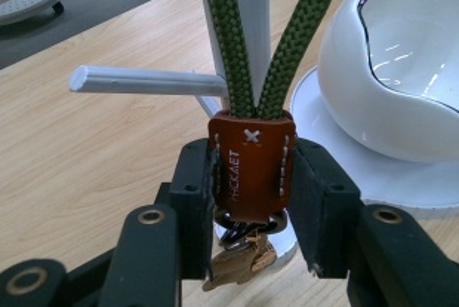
(1) Please, the length of the thin peg at pixel <148, 80>?
Solution: around 4.0 cm
(2) Estimate how far from the lens the thin peg at pixel <148, 80> is.
Solution: around 8.9 cm
